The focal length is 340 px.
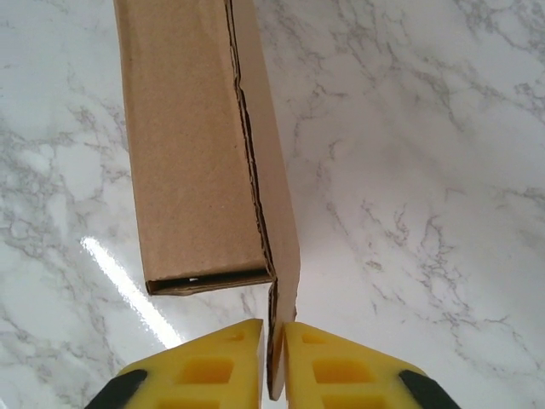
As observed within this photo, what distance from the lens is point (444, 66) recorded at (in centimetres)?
28.7

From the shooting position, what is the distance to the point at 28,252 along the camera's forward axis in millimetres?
299

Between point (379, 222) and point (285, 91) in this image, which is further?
point (285, 91)

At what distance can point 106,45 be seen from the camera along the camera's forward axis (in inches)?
12.58

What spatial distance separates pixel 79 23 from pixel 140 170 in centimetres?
29.9

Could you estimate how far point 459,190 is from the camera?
273 millimetres

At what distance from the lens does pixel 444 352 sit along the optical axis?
258 mm

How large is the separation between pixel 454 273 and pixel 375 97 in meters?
0.160

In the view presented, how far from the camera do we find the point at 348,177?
282mm

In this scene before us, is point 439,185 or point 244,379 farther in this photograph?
point 439,185

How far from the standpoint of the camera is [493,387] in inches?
9.92

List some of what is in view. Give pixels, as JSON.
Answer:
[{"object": "box", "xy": [192, 162]}]

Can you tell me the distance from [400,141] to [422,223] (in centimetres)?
7.1

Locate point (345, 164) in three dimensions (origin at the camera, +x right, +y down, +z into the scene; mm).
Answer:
(62, -36, 284)

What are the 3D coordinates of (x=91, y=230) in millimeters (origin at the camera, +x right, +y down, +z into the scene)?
(-161, 21, 297)

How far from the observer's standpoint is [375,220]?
0.276 meters

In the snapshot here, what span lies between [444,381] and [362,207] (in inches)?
5.80

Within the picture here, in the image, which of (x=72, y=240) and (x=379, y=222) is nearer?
(x=379, y=222)
